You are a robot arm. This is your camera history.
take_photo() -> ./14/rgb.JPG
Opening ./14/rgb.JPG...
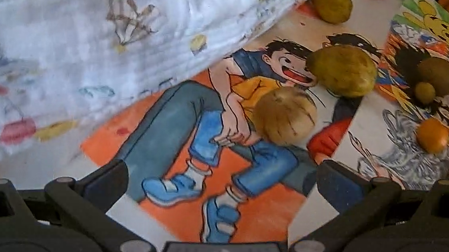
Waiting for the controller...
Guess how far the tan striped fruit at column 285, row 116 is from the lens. Approximately 8.3 in.
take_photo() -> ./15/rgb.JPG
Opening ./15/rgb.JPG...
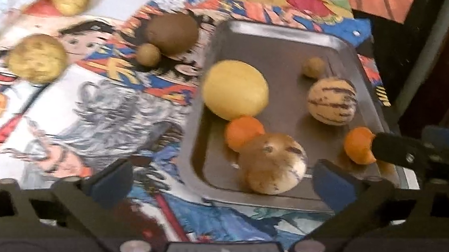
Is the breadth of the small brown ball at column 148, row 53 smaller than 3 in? yes
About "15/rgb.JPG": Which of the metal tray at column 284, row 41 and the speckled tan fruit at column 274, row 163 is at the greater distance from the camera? The metal tray is further away.
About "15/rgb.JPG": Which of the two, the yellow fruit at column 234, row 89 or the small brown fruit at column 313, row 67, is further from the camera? I'd go with the small brown fruit.
